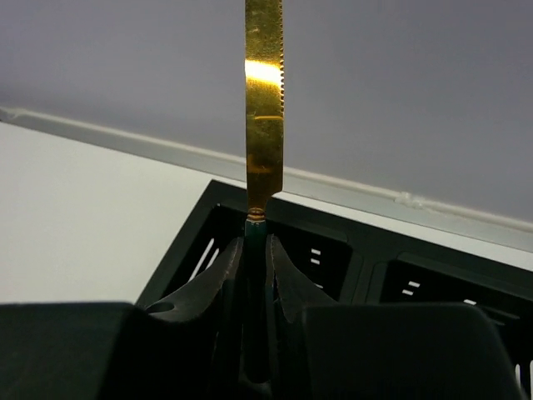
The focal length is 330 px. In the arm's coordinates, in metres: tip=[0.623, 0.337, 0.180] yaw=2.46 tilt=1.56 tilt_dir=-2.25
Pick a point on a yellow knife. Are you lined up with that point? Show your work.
Yellow knife: at (264, 100)
Where the gripper would land if lowered vertically: (256, 244)
Error right in the picture ≈ 0.010 m
Error up in the picture ≈ 0.013 m
Picture right, in the arm's axes = (cos(yaw), sin(yaw)) = (cos(2.46), sin(2.46)) = (-0.777, 0.630)
Picture up, in the arm's axes = (-sin(yaw), cos(yaw)) = (-0.630, -0.777)
Move = error right * picture right + error up * picture up = 0.010 * (-0.777, 0.630) + 0.013 * (-0.630, -0.777) = (-0.016, -0.004) m
Target = tip + move = (0.623, 0.337) + (-0.016, -0.004) = (0.607, 0.333) m
Length of the move = sqrt((-0.016)^2 + (-0.004)^2) = 0.016 m
Lined up (within 0.02 m)? 0.016 < 0.02, so yes
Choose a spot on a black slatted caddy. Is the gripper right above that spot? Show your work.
Black slatted caddy: at (333, 242)
Where the gripper would land if lowered vertically: (256, 244)
Error right in the picture ≈ 0.036 m
Error up in the picture ≈ 0.006 m
Picture right, in the arm's axes = (cos(yaw), sin(yaw)) = (cos(2.46), sin(2.46)) = (-0.777, 0.630)
Picture up, in the arm's axes = (-sin(yaw), cos(yaw)) = (-0.630, -0.777)
Move = error right * picture right + error up * picture up = 0.036 * (-0.777, 0.630) + 0.006 * (-0.630, -0.777) = (-0.032, 0.018) m
Target = tip + move = (0.623, 0.337) + (-0.032, 0.018) = (0.591, 0.355) m
Length of the move = sqrt((-0.032)^2 + 0.018^2) = 0.037 m
Lined up (within 0.02 m)? 0.037 >= 0.02, so no
